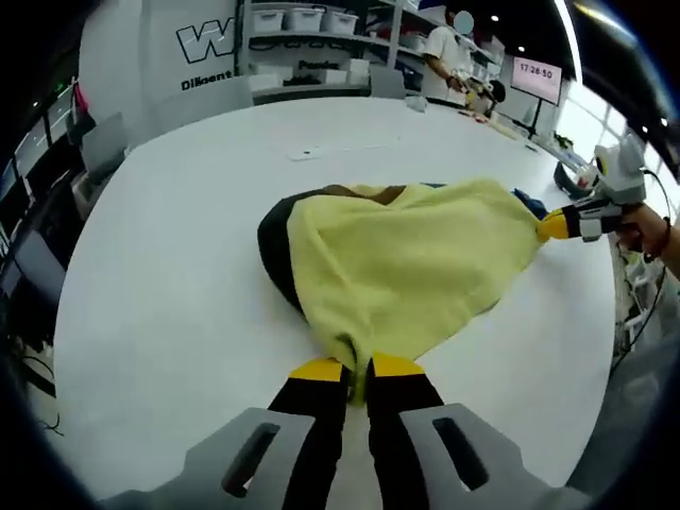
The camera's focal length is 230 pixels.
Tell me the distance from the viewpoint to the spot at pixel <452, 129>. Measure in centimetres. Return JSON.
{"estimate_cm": 63.3}
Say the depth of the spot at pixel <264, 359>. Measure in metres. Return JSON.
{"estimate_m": 0.136}
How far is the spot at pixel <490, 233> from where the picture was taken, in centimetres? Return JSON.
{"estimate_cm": 19.8}
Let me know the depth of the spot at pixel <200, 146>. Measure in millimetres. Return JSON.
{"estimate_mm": 397}
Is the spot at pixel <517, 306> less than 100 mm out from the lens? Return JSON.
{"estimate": false}
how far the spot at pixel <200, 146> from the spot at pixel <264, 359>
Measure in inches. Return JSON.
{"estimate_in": 19.7}
